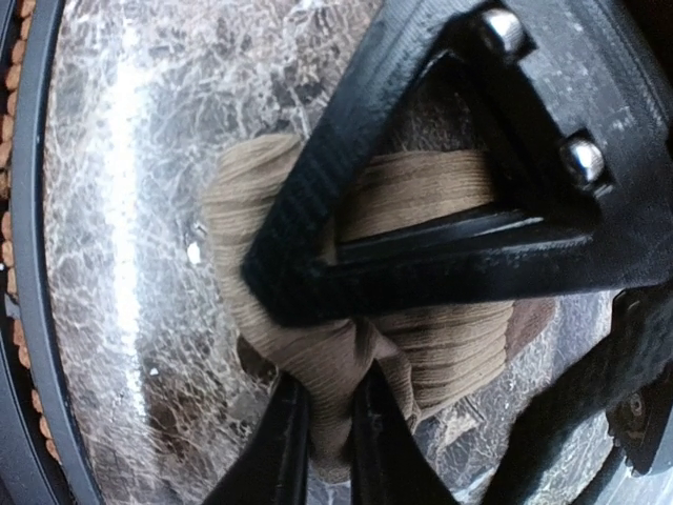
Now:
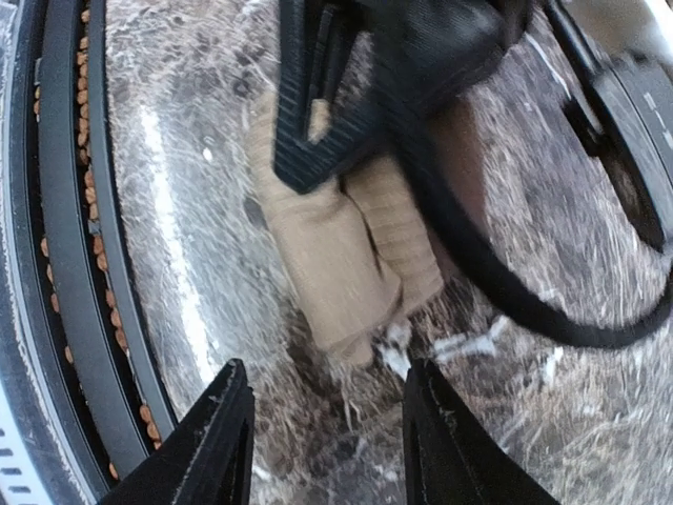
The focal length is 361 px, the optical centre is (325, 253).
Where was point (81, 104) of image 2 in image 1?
[11, 90]
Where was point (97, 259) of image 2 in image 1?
[18, 352]
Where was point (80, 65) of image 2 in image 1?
[24, 18]
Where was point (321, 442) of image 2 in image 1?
out of view
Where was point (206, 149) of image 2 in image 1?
[194, 245]
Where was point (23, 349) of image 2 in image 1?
out of view
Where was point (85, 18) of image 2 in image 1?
out of view
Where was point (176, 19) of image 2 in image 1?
out of view
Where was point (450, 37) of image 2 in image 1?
moved
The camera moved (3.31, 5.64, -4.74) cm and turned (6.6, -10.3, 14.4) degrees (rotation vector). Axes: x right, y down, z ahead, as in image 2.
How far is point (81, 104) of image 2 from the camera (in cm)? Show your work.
Same point in image 1: (11, 90)
Lens distortion: too large to triangulate
Estimated depth ≈ 13.7 cm
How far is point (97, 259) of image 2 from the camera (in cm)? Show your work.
Same point in image 1: (18, 352)
Lens distortion: too large to triangulate
Estimated depth ≈ 13.3 cm
